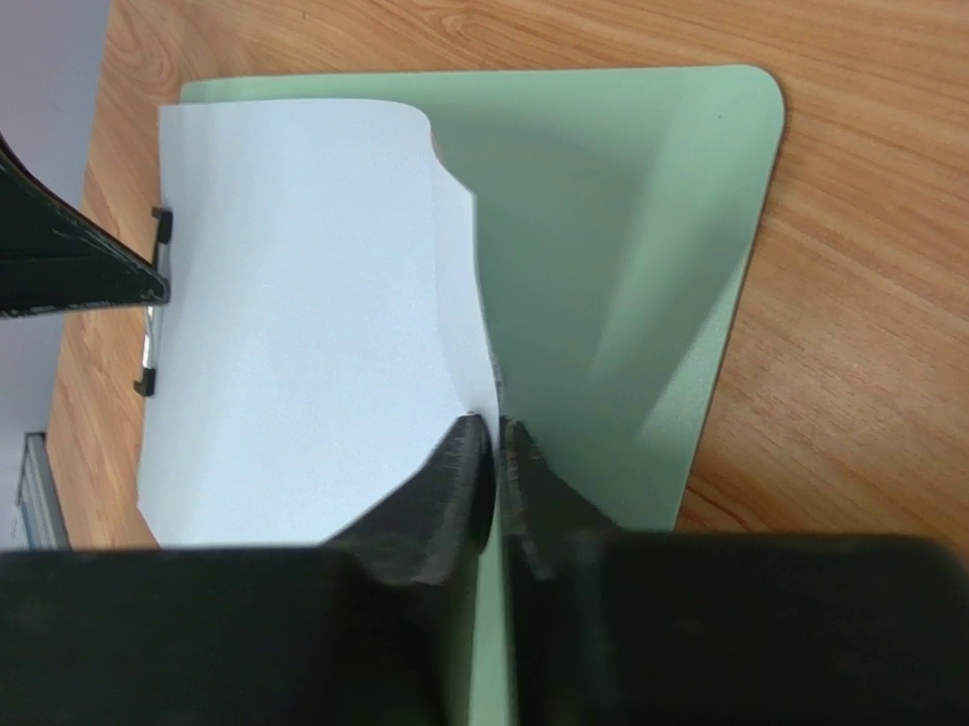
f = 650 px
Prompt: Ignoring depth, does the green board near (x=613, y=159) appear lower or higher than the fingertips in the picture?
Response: higher

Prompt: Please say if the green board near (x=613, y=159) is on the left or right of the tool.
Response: right

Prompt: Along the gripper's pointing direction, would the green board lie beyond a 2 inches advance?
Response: no

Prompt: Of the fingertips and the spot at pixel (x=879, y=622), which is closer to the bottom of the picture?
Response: the spot at pixel (x=879, y=622)

